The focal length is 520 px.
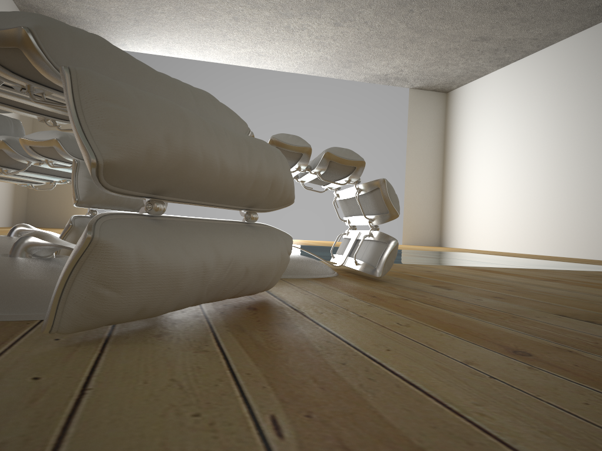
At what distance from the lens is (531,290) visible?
1480 mm

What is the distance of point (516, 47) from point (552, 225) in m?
2.15

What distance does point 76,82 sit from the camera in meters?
0.55

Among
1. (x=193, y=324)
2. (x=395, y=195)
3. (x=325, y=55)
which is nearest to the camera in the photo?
(x=193, y=324)

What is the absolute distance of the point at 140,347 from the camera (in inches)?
22.2

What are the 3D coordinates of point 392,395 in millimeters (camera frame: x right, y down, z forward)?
(78, 158, 444)

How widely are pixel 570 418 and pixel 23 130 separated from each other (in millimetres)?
2151

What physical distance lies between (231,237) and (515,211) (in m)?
6.35

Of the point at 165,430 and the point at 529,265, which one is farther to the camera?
the point at 529,265

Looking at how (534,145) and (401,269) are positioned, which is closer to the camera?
(401,269)

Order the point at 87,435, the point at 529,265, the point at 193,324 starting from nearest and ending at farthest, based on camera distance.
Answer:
the point at 87,435
the point at 193,324
the point at 529,265

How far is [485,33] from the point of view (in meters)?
5.82

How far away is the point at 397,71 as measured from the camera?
734 centimetres

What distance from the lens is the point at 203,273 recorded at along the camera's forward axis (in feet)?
2.30

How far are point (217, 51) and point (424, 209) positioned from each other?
3898 millimetres

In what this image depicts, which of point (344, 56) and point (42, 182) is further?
point (344, 56)

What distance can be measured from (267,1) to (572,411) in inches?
213

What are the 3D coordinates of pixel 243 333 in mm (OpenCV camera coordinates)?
(-74, 159, 668)

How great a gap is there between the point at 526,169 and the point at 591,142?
3.31 ft

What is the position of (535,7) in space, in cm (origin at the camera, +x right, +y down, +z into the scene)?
(231, -199, 511)

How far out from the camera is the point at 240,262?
804mm

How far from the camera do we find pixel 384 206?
1518 millimetres

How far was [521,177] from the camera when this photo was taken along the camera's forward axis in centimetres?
644
